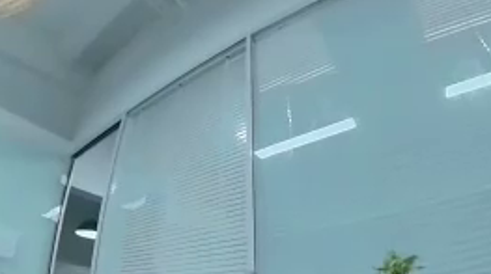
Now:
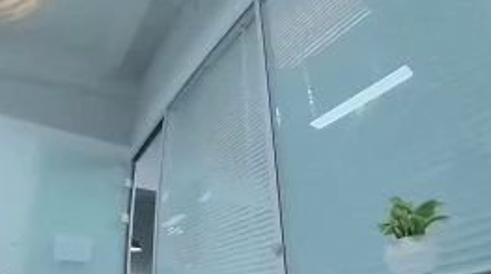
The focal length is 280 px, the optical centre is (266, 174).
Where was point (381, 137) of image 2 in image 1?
[354, 194]
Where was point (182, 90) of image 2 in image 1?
[148, 99]
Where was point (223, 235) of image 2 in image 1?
[184, 255]
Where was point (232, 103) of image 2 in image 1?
[208, 129]
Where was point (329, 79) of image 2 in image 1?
[312, 134]
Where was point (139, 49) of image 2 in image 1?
[103, 43]
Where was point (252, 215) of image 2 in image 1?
[222, 240]
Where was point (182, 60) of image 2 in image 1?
[152, 69]
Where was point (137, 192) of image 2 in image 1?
[72, 192]
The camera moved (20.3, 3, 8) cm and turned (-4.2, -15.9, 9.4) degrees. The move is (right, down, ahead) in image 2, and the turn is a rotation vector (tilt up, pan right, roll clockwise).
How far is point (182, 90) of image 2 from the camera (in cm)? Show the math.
In image 1: (148, 99)
Lens distortion: too large to triangulate
Estimated depth ≈ 179.0 cm
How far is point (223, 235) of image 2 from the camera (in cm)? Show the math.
In image 1: (184, 255)
Lens distortion: small
Corrected for the turn = (184, 255) rotated by (4.2, 15.9, -9.4) degrees = (276, 236)
Disparity in x = 276 - 223 = 53 px
Pixels from centre = 276 - 266 = 10 px
Depth = (focal length · move right - pixels from centre · move ahead) / disparity = (280 · 20.3 - 10 · 8) / 53 = (5684 - 80) / 53 = 5604 / 53 = 105.7 cm
